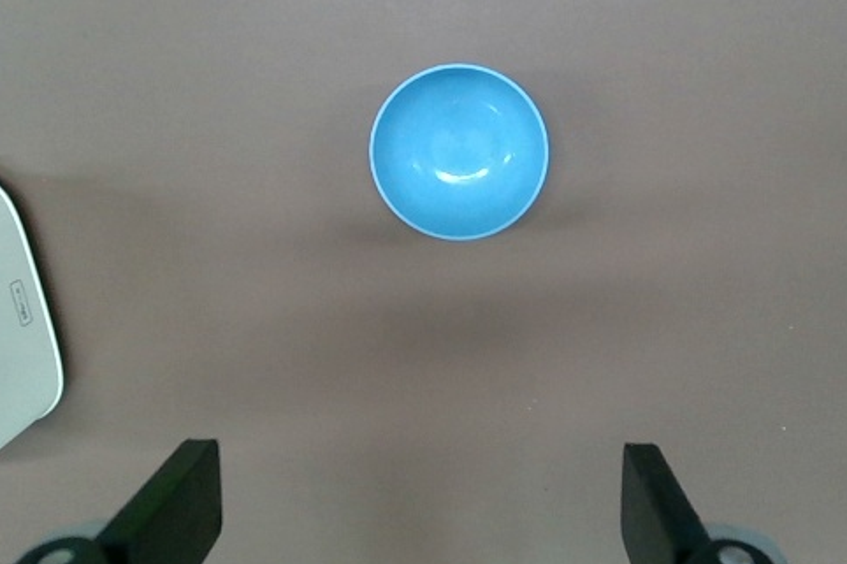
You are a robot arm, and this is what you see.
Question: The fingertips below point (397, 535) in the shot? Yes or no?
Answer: No.

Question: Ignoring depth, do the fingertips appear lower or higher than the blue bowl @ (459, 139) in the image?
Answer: The fingertips are lower in the image.

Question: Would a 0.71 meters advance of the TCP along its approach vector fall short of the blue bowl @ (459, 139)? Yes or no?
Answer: no

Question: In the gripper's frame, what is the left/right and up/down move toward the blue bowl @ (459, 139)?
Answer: The offset is 0.003 meters right and 0.077 meters up.

